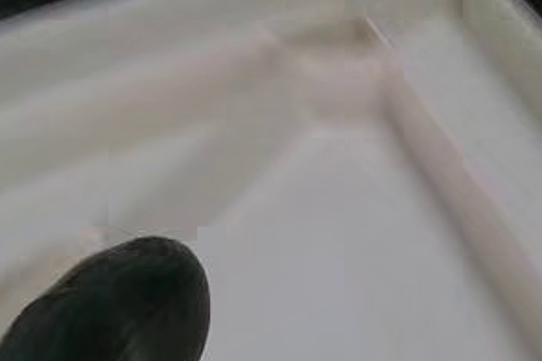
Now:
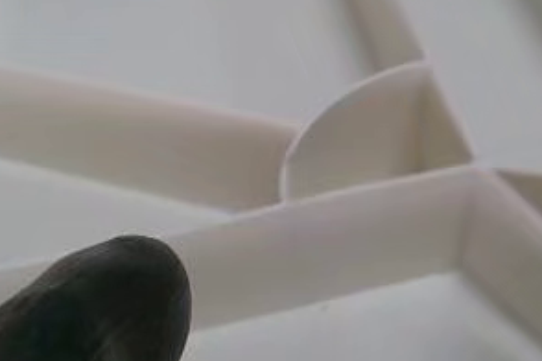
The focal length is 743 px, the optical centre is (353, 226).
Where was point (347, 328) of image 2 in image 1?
out of view
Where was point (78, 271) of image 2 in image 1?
on the gripper
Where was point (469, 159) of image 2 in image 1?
out of view
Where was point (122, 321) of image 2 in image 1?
on the gripper
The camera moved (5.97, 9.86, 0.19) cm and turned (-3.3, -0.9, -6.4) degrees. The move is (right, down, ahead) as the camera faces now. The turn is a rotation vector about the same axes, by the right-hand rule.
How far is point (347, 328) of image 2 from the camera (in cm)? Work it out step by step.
In image 1: out of view, so can't triangulate
Depth by eye: about 14.8 cm
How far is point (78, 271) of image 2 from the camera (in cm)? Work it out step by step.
In image 1: it moves with the camera, so can't triangulate
Depth by eye: about 8.1 cm
